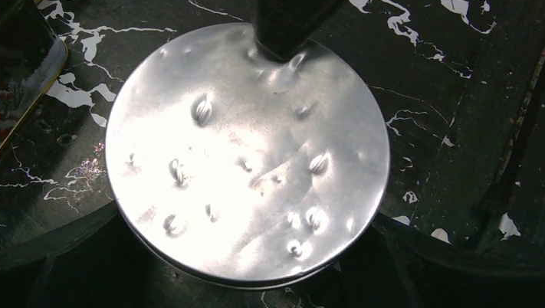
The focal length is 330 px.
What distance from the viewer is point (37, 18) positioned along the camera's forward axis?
0.468ft

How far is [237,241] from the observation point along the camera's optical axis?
82 millimetres

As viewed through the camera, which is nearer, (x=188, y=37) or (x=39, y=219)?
(x=188, y=37)

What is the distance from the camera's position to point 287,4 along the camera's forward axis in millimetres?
91

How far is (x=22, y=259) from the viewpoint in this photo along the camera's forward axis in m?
0.06

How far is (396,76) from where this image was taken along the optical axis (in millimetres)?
191

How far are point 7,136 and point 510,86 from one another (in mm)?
274

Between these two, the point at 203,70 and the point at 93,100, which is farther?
the point at 93,100

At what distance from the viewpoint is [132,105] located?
9.3 cm

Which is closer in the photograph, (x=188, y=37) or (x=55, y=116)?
(x=188, y=37)

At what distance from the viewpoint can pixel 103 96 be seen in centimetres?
16.6

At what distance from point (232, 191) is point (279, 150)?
17 mm

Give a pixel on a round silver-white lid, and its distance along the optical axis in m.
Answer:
(249, 155), 0.091 m

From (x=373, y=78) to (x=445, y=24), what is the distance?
6.6cm

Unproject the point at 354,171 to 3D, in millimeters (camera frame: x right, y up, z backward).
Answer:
(22, -5, -93)

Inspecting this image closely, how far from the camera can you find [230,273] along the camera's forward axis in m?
0.08

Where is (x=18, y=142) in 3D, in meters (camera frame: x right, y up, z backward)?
(-0.124, 0.005, -0.151)

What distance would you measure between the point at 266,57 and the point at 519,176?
157 mm
